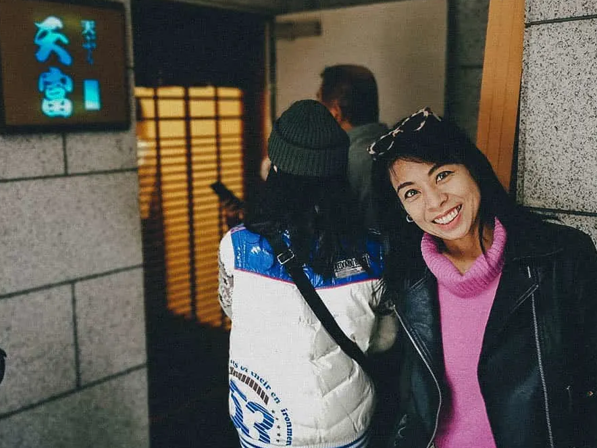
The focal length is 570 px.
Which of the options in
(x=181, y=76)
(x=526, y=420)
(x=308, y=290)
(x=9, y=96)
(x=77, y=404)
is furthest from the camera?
(x=181, y=76)

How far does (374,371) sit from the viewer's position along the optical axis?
212 centimetres

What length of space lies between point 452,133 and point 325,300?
0.69 m

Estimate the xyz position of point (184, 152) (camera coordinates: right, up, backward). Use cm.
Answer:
(-81, 51, -402)

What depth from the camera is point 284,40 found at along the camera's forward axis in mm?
4273

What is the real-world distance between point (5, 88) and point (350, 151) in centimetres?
179

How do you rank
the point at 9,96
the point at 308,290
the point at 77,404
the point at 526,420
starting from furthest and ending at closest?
the point at 77,404 → the point at 9,96 → the point at 308,290 → the point at 526,420

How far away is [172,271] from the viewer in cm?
406

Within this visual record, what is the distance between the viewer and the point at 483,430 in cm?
174

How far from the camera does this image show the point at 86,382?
3336 millimetres

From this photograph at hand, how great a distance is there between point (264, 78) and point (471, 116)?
1.66m

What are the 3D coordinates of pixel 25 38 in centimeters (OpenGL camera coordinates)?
(-138, 94, -282)

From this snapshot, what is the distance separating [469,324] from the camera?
172 cm

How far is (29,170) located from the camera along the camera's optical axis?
9.75ft

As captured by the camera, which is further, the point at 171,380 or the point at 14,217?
the point at 171,380

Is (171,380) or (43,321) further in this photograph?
(171,380)

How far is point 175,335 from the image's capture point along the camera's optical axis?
13.6 feet

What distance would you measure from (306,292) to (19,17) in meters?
2.08

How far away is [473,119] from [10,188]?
277 cm

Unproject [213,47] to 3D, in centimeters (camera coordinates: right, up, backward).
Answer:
(-61, 127, -406)

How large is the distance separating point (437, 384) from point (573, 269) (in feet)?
1.68

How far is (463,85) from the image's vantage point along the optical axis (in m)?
3.72

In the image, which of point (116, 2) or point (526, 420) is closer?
point (526, 420)
